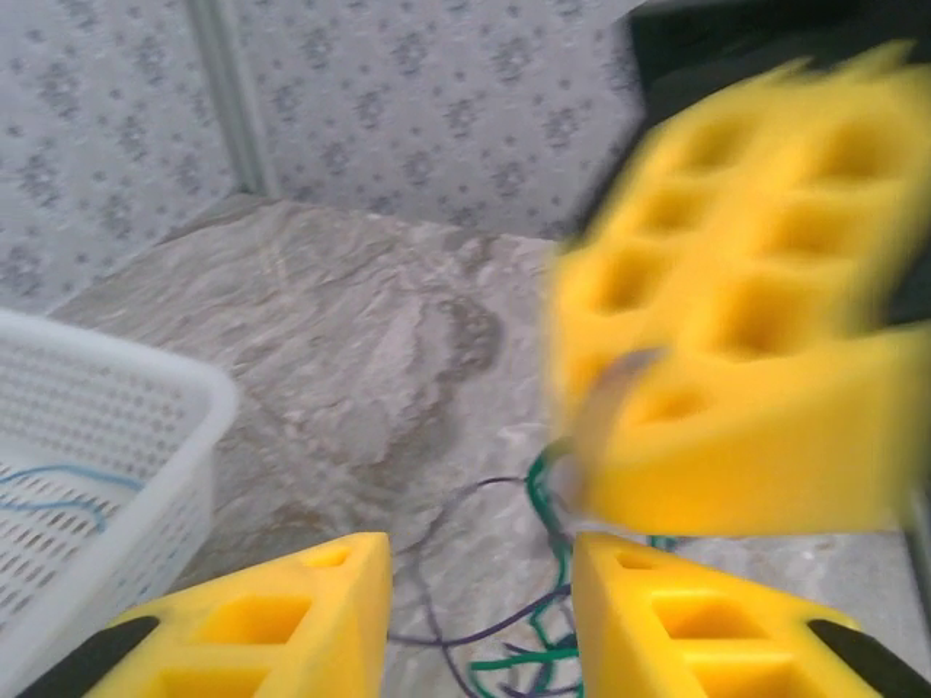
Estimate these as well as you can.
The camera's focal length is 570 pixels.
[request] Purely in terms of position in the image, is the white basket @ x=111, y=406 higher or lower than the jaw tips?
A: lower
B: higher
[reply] B
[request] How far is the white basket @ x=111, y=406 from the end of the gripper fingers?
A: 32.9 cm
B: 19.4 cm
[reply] A
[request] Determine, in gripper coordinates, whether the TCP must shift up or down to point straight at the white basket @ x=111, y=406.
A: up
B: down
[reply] B
